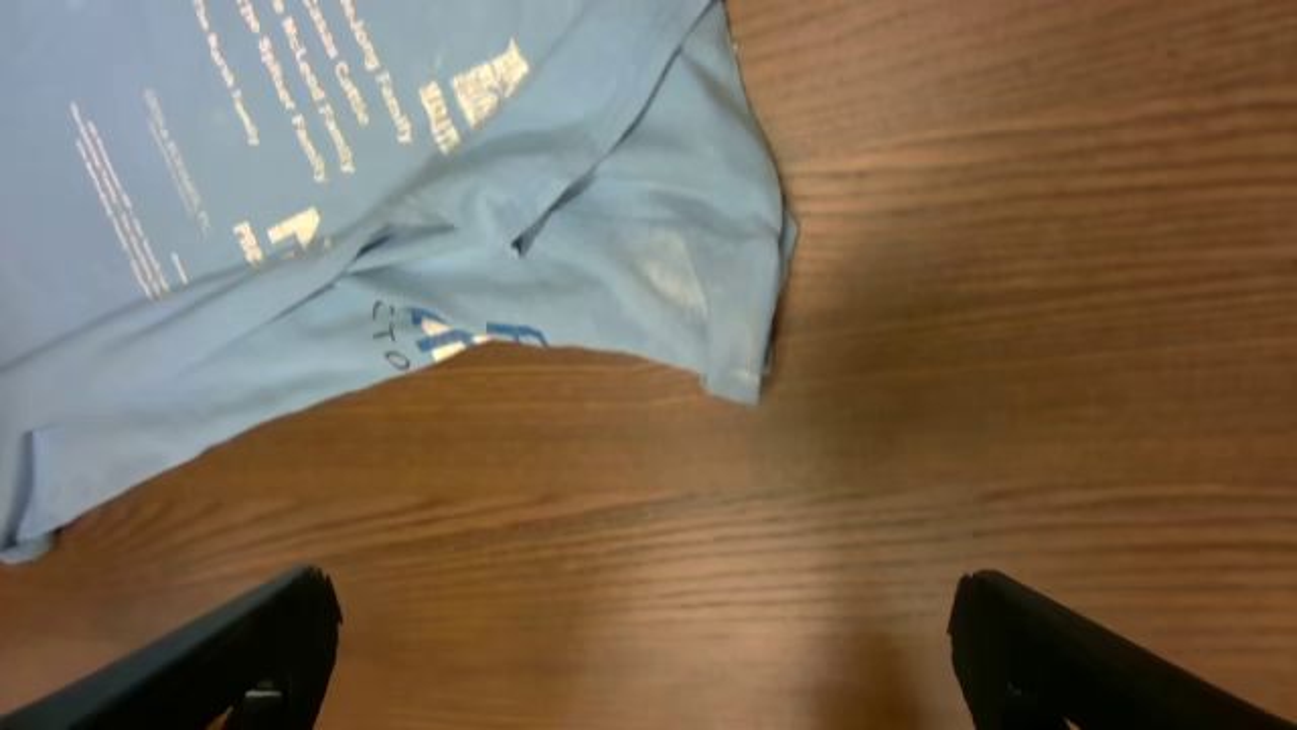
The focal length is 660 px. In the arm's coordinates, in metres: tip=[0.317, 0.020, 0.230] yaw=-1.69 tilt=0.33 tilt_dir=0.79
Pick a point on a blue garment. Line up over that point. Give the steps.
Blue garment: at (578, 226)
Where the gripper would land: (772, 325)
Offset right in the picture: about -0.101 m
Offset up in the picture: about 0.046 m
Picture right, in the arm's axes = (cos(yaw), sin(yaw)) = (cos(-1.69), sin(-1.69)) = (-0.119, -0.993)
Picture up, in the arm's axes = (-sin(yaw), cos(yaw)) = (0.993, -0.119)
Move = offset right * picture right + offset up * picture up = -0.101 * (-0.119, -0.993) + 0.046 * (0.993, -0.119) = (0.058, 0.095) m
New position = tip + move = (0.317, 0.020) + (0.058, 0.095) = (0.375, 0.115) m
Distance to move = sqrt(0.058^2 + 0.095^2) = 0.111 m
Lined up to begin with (within 0.02 m)? 0.111 >= 0.02, so no
